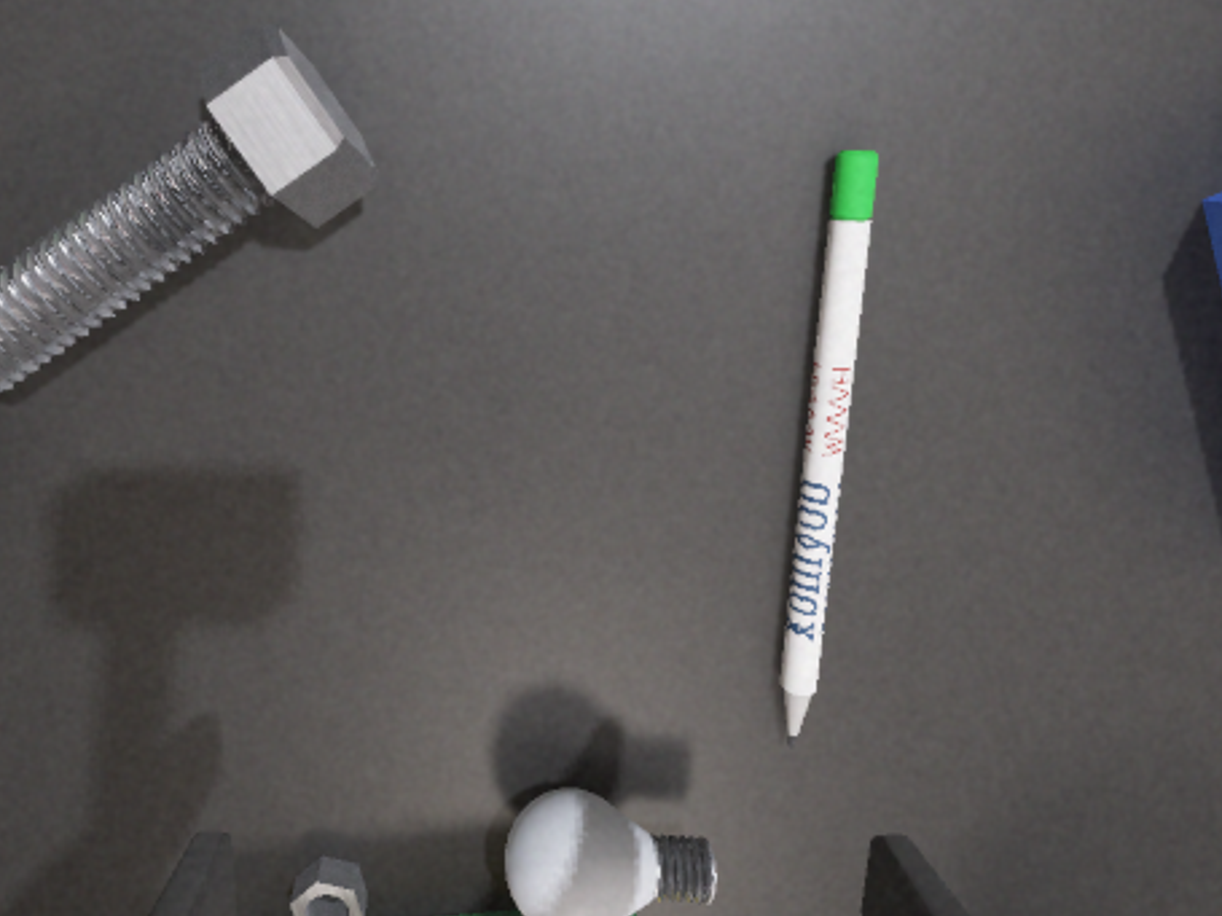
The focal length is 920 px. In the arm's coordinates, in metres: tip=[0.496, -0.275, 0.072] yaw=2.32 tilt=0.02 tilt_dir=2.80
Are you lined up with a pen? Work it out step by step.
Pen: at (825, 425)
Where the gripper would land: (513, 571)
Error right in the picture ≈ 0.065 m
Error up in the picture ≈ 0.038 m
Picture right, in the arm's axes = (cos(yaw), sin(yaw)) = (cos(2.32), sin(2.32)) = (-0.681, 0.732)
Picture up, in the arm's axes = (-sin(yaw), cos(yaw)) = (-0.732, -0.681)
Move = error right · picture right + error up · picture up = 0.065 · (-0.681, 0.732) + 0.038 · (-0.732, -0.681) = (-0.072, 0.022) m
New position = tip + move = (0.496, -0.275) + (-0.072, 0.022) = (0.424, -0.253) m
Length of the move = √((-0.072)² + 0.022²) = 0.075 m
Lined up (within 0.02 m)? 0.075 ≥ 0.02, so no
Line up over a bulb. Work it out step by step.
Bulb: at (597, 866)
Where the gripper would land: (513, 571)
Error right in the picture ≈ 0.018 m
Error up in the picture ≈ -0.056 m
Picture right, in the arm's axes = (cos(yaw), sin(yaw)) = (cos(2.32), sin(2.32)) = (-0.681, 0.732)
Picture up, in the arm's axes = (-sin(yaw), cos(yaw)) = (-0.732, -0.681)
Move = error right · picture right + error up · picture up = 0.018 · (-0.681, 0.732) + (-0.056) · (-0.732, -0.681) = (0.029, 0.051) m
New position = tip + move = (0.496, -0.275) + (0.029, 0.051) = (0.525, -0.224) m
Length of the move = √(0.029² + 0.051²) = 0.059 m
Already lined up (within 0.02 m)? 0.059 ≥ 0.02, so no
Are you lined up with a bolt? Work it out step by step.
Bolt: at (167, 210)
Where the gripper would land: (513, 571)
Error right in the picture ≈ -0.065 m
Error up in the picture ≈ 0.084 m
Picture right, in the arm's axes = (cos(yaw), sin(yaw)) = (cos(2.32), sin(2.32)) = (-0.681, 0.732)
Picture up, in the arm's axes = (-sin(yaw), cos(yaw)) = (-0.732, -0.681)
Move = error right · picture right + error up · picture up = -0.065 · (-0.681, 0.732) + 0.084 · (-0.732, -0.681) = (-0.017, -0.105) m
New position = tip + move = (0.496, -0.275) + (-0.017, -0.105) = (0.479, -0.380) m
Length of the move = √((-0.017)² + (-0.105)²) = 0.106 m
Lined up (within 0.02 m)? 0.106 ≥ 0.02, so no
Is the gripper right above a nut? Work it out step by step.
Nut: at (320, 911)
Where the gripper would land: (513, 571)
Error right in the picture ≈ -0.047 m
Error up in the picture ≈ -0.092 m
Picture right, in the arm's axes = (cos(yaw), sin(yaw)) = (cos(2.32), sin(2.32)) = (-0.681, 0.732)
Picture up, in the arm's axes = (-sin(yaw), cos(yaw)) = (-0.732, -0.681)
Move = error right · picture right + error up · picture up = -0.047 · (-0.681, 0.732) + (-0.092) · (-0.732, -0.681) = (0.099, 0.028) m
New position = tip + move = (0.496, -0.275) + (0.099, 0.028) = (0.595, -0.247) m
Length of the move = √(0.099² + 0.028²) = 0.103 m
Lined up (within 0.02 m)? 0.103 ≥ 0.02, so no
